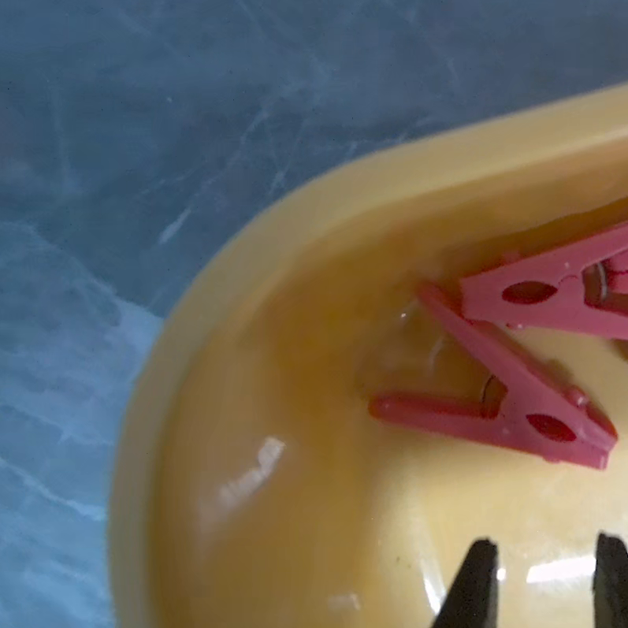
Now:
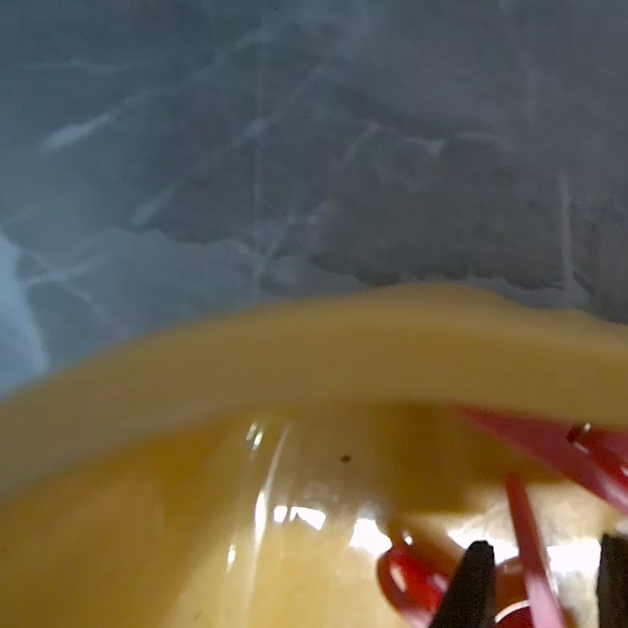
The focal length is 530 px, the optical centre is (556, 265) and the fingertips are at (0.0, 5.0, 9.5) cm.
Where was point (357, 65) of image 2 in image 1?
[328, 107]
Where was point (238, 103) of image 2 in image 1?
[262, 166]
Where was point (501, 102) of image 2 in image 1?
[434, 88]
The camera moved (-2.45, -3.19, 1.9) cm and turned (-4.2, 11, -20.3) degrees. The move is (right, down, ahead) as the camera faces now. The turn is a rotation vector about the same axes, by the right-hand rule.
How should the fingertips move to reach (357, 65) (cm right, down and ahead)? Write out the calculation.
Same point in image 1: (328, 107)
Lens distortion: small
Corrected for the turn = (328, 107) rotated by (4.2, -11, 20.3) degrees = (277, -53)
Shift in y = -53 - 65 = -118 px
Pixels from centre = -53 - 265 = -318 px
Depth = (focal length * move down - pixels from centre * move ahead) / shift = (530 * (-3.19) - (-318) * 1.9) / (-118) = (-1690.7 - (-604.2)) / (-118) = -1086.5 / (-118) = 9.2 cm
Right of the camera ≈ -3.5 cm
Down from the camera ≈ -3.3 cm
From the fingertips = (right, down, depth) - fingertips = (-3.5, -3.3, 9.2) - (0.0, 5.0, 9.5) = (-3.5, -8.3, -0.3) cm
Between the fingers? no
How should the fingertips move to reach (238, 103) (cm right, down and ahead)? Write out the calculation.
Same point in image 1: (262, 166)
Lens distortion: small
Corrected for the turn = (262, 166) rotated by (4.2, -11, 20.3) degrees = (175, -22)
Shift in y = -22 - 103 = -125 px
Pixels from centre = -22 - 265 = -287 px
Depth = (focal length * move down - pixels from centre * move ahead) / shift = (530 * (-3.19) - (-287) * 1.9) / (-125) = (-1690.7 - (-545.3)) / (-125) = -1145.4 / (-125) = 9.2 cm
Right of the camera ≈ -5.5 cm
Down from the camera ≈ -2.6 cm
From the fingertips = (right, down, depth) - fingertips = (-5.5, -2.6, 9.2) - (0.0, 5.0, 9.5) = (-5.5, -7.6, -0.3) cm
Between the fingers? no
